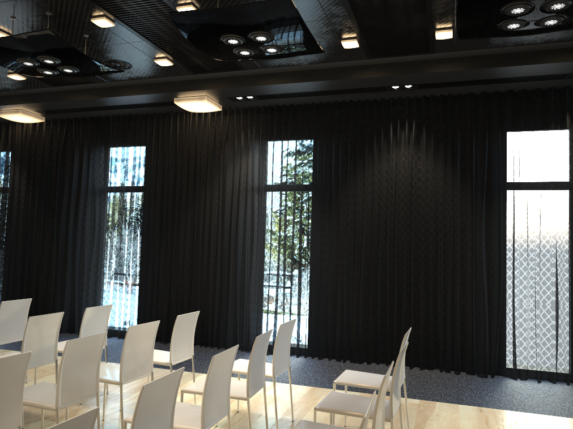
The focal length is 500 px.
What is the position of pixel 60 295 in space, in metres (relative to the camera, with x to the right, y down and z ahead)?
(-3.62, 1.29, 8.04)

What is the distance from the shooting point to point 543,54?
17.6 ft

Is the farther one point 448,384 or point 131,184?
point 131,184

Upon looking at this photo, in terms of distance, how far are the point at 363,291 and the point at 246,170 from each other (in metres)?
2.40

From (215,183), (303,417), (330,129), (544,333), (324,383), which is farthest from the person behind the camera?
(215,183)

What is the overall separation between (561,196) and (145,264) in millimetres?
5653

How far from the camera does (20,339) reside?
5.17 m

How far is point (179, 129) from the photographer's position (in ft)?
24.7

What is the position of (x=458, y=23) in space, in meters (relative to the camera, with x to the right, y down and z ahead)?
(1.34, -1.50, 3.93)

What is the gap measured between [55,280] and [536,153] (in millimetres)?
7179

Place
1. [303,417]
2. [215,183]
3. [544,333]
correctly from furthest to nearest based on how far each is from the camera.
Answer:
[215,183] > [544,333] > [303,417]

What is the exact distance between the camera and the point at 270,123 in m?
7.08

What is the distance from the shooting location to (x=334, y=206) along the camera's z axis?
6657 mm

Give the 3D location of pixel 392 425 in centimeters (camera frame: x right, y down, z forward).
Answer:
(64, 129, 306)

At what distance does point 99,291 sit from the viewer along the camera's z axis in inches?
306

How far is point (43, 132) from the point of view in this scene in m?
8.31

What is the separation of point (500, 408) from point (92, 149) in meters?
6.72

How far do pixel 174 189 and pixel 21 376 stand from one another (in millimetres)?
4852

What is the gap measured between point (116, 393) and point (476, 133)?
508 cm

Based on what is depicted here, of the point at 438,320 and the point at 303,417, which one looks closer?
the point at 303,417

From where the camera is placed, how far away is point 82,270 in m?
7.85

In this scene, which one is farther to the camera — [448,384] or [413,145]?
[413,145]

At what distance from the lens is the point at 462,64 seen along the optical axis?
561cm
